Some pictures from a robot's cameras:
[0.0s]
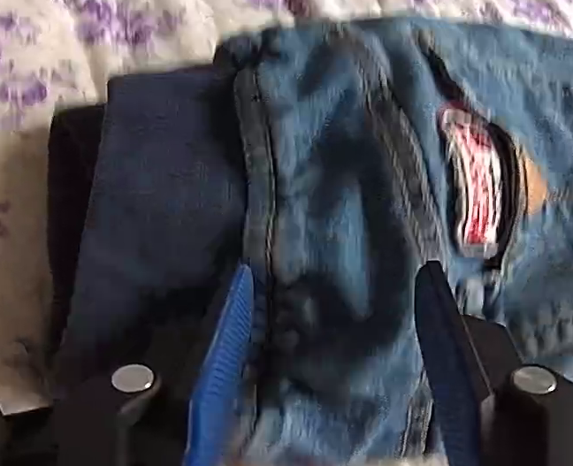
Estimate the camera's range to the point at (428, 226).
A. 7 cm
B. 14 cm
B
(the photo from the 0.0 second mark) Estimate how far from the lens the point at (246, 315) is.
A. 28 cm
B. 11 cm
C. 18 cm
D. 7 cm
B
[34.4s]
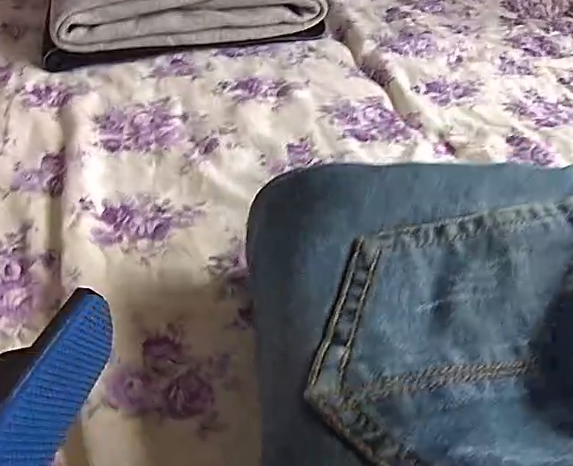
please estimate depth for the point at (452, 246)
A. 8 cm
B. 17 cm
B
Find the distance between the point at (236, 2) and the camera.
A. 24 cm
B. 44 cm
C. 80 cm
B
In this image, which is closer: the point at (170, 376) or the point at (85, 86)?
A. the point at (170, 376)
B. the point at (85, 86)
A
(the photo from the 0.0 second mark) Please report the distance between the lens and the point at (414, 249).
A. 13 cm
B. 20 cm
A
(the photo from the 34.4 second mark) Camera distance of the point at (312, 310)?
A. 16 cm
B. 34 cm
A
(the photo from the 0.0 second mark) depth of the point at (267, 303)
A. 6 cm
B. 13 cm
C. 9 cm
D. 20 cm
B
